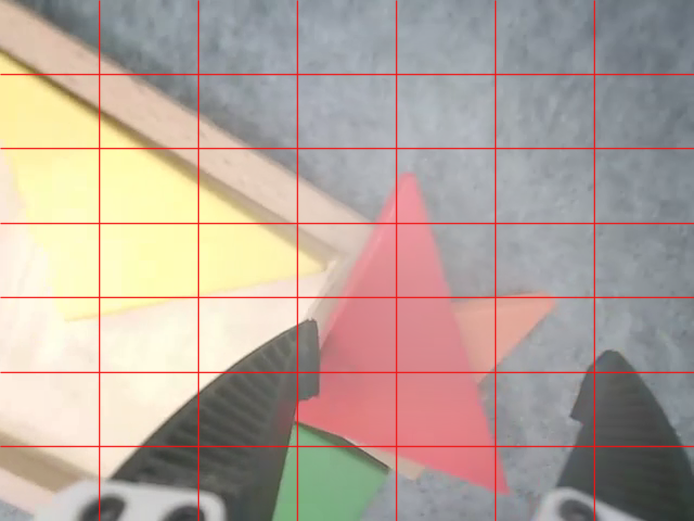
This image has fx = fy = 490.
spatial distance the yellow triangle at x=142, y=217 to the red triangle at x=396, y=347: 7.1 centimetres
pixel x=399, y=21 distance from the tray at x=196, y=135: 5.7 centimetres
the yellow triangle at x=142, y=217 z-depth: 12.4 centimetres
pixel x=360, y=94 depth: 12.5 centimetres
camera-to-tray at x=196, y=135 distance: 12.0 centimetres
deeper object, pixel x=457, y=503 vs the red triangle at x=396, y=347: pixel x=457, y=503
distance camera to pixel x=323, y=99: 12.5 centimetres
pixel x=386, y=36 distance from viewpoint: 12.2 centimetres
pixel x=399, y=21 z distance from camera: 12.1 centimetres
